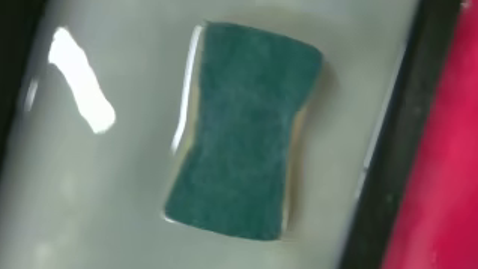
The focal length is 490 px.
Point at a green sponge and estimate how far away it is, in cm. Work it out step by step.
Position in the image: (253, 74)
Opposite edges: (216, 232), (263, 32)
Size in the image = √((263 − 216)² + (232 − 32)²) = 205 px
Actual size ≈ 8.9 cm
Distance from the camera = focal length × actual size ÷ size in the image = 490 × 8.9 ÷ 205 = 21.3 cm
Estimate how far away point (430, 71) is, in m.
0.211
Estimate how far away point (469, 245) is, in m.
0.252
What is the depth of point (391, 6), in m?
0.239
